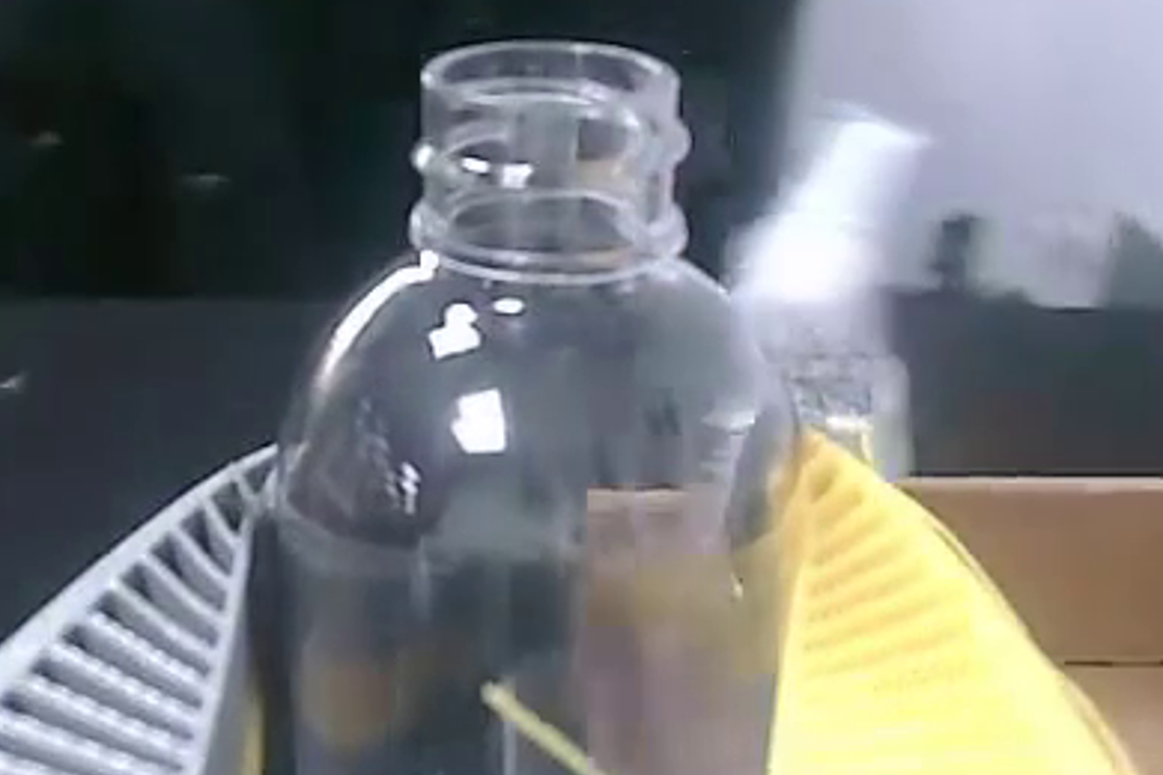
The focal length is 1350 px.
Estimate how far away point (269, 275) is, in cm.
64.1
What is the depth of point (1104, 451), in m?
0.418
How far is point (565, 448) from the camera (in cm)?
9.7
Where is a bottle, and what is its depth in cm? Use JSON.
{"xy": [544, 439], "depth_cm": 9.8}
